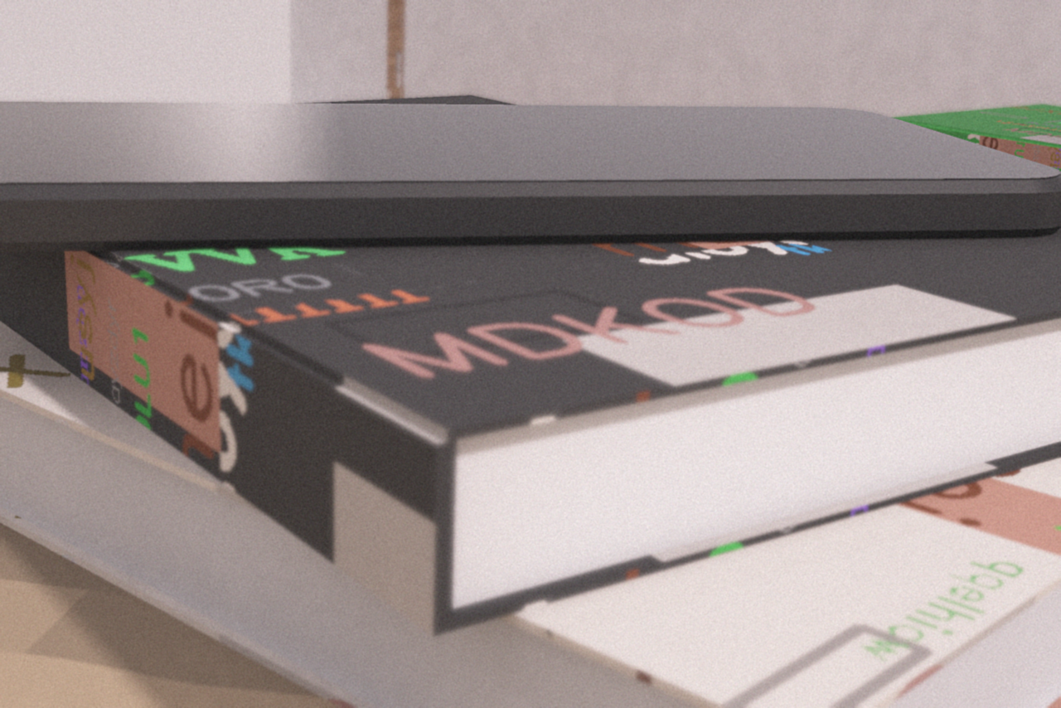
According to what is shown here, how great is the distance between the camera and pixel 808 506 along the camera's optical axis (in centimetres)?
15.9

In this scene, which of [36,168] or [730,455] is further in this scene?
[36,168]

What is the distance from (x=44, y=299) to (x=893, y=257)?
111mm

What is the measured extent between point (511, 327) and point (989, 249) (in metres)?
0.079

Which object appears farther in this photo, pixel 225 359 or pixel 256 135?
pixel 256 135

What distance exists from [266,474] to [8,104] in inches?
4.58

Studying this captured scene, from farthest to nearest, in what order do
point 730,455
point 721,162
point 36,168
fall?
point 721,162
point 36,168
point 730,455

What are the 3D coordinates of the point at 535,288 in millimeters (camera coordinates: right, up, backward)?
(1, 7, -174)

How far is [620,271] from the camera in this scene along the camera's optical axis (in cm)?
18.4

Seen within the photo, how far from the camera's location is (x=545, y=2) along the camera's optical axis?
14.954 feet

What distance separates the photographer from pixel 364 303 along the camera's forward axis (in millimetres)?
165

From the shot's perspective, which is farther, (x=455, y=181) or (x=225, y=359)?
(x=455, y=181)

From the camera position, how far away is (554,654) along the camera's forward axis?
13.6cm

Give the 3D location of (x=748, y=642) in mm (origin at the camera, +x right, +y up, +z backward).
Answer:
(19, -25, -132)

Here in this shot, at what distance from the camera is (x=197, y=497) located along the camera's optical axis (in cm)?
16.9

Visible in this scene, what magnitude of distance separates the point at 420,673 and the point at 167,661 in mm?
32

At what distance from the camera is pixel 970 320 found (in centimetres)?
16.7

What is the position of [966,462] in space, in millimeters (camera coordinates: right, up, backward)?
(49, -12, -174)

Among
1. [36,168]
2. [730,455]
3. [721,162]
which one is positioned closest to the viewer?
[730,455]

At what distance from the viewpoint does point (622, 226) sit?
197 millimetres

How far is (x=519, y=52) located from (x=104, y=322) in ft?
15.002

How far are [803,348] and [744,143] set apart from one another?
0.273 feet

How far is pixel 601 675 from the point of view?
0.132m
